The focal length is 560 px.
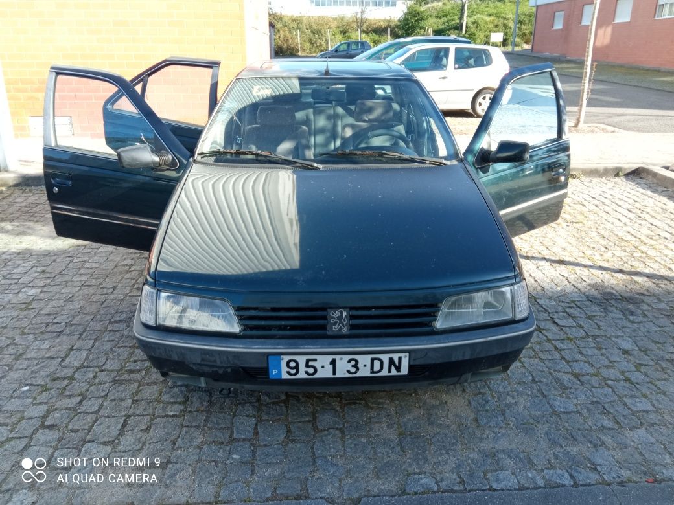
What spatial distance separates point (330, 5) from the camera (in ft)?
198

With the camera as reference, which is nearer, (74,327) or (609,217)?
(74,327)

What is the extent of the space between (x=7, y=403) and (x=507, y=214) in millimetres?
3560

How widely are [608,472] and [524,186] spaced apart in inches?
94.9

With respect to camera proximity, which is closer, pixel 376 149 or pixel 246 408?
pixel 246 408

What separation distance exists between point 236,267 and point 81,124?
2.83 m

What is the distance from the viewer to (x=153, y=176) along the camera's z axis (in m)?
3.94

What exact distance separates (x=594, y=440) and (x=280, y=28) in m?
42.4

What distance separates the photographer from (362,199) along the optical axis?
3.02 meters

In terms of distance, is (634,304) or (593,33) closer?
(634,304)

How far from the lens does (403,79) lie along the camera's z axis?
13.1 ft

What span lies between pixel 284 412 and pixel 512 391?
1.29m

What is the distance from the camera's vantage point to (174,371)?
2.61m

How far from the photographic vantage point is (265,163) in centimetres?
344

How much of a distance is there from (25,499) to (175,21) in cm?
843

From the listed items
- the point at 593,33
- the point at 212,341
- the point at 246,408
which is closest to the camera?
the point at 212,341

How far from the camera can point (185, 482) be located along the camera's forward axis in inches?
99.9

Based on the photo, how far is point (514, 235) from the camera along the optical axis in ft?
14.9

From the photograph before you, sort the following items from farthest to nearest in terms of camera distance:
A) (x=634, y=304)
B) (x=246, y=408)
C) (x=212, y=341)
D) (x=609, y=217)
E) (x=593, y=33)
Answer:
(x=593, y=33)
(x=609, y=217)
(x=634, y=304)
(x=246, y=408)
(x=212, y=341)

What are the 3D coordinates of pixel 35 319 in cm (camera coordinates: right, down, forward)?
(-213, 47, 398)

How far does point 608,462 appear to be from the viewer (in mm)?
2646

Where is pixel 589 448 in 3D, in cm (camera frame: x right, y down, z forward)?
(123, 96, 273)

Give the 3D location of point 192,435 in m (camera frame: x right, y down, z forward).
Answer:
(-0.72, 0.92, 2.83)
